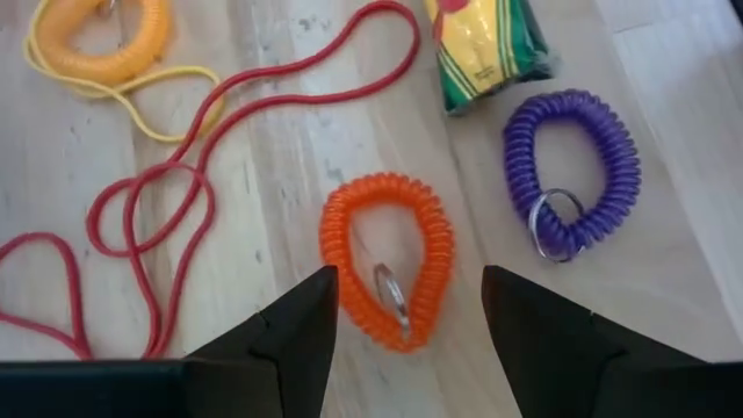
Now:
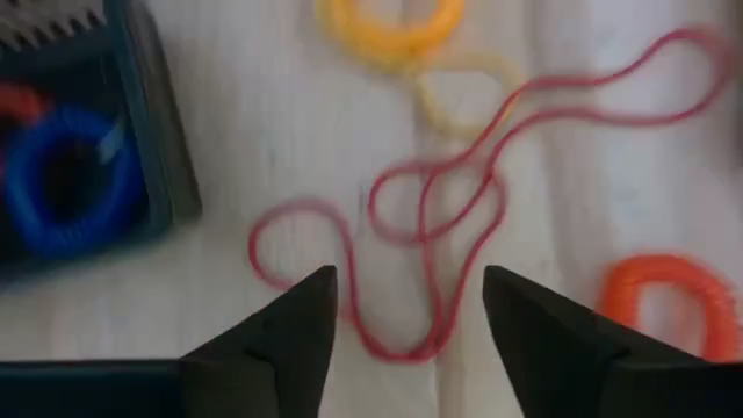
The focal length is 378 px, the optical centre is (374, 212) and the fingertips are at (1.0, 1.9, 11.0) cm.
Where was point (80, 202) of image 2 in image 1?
out of view
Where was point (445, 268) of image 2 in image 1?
[164, 276]
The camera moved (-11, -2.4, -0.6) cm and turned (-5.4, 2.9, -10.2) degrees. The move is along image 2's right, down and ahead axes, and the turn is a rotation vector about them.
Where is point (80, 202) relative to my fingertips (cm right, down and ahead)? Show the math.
Match in image 1: out of view, so can't triangulate
Depth ≈ 13.6 cm
Right of the camera = (x - centre x) · depth / focal length = (80 - 374) · 13.6 / 378 = -10.6 cm
Down from the camera = (y - centre y) · depth / focal length = (202 - 212) · 13.6 / 378 = -0.4 cm
From the fingertips = (right, down, depth) - fingertips = (-10.6, -0.4, 13.6) - (1.0, 1.9, 11.0) = (-11.6, -2.3, 2.6) cm
Between the fingers? no
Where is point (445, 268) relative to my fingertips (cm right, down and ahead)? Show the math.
Match in image 1: (164, 276)
Lens distortion: small
With the camera's turn undone = (164, 276) rotated by (5.4, -2.9, 10.2) degrees = (135, 201)
Shift in x = 135 - 445 = -310 px
Pixels from centre = 135 - 374 = -239 px
Depth = (focal length · move right - pixels from centre · move ahead) / shift = (378 · (-11) - (-239) · (-0.6)) / (-310) = (-4158 - 143.4) / (-310) = -4301.4 / (-310) = 13.9 cm
Right of the camera = (x - centre x) · depth / focal length = (445 - 374) · 13.9 / 378 = 2.6 cm
Down from the camera = (y - centre y) · depth / focal length = (268 - 212) · 13.9 / 378 = 2.1 cm
From the fingertips = (right, down, depth) - fingertips = (2.6, 2.1, 13.9) - (1.0, 1.9, 11.0) = (1.6, 0.2, 2.9) cm
Between the fingers? no
